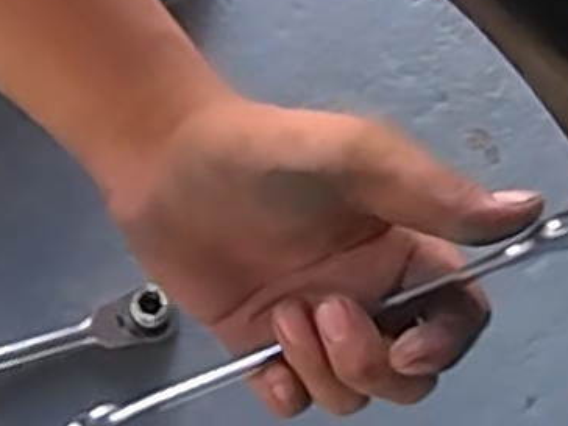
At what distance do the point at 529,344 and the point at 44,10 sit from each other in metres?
0.428

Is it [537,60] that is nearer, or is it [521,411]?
[537,60]

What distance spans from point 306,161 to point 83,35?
0.084 metres

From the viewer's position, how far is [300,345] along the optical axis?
37.8 cm

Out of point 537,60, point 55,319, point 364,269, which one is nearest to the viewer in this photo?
point 537,60

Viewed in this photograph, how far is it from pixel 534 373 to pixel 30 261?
314 mm

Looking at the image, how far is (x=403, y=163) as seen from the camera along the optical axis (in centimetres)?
36.3

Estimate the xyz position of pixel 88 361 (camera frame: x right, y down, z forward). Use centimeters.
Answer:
(-11.6, 8.8, 65.3)

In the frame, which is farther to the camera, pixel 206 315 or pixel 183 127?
pixel 206 315

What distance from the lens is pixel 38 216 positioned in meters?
0.680

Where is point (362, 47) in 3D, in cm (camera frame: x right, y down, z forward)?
(5.1, -10.8, 73.8)

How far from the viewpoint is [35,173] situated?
2.245 ft

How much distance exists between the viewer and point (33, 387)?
0.649m

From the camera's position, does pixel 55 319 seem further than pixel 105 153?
Yes

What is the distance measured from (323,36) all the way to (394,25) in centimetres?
4.6

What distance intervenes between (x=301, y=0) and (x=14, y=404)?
0.314 m

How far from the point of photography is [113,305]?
0.662m

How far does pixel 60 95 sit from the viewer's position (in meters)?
0.375

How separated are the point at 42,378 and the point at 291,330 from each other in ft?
1.028

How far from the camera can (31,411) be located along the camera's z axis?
0.646 meters

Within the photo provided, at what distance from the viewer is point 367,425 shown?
0.685 m

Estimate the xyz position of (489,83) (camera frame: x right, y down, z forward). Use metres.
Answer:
(0.130, -0.082, 0.724)

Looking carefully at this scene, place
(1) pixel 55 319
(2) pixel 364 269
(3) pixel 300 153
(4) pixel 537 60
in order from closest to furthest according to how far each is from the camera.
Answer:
(4) pixel 537 60, (3) pixel 300 153, (2) pixel 364 269, (1) pixel 55 319
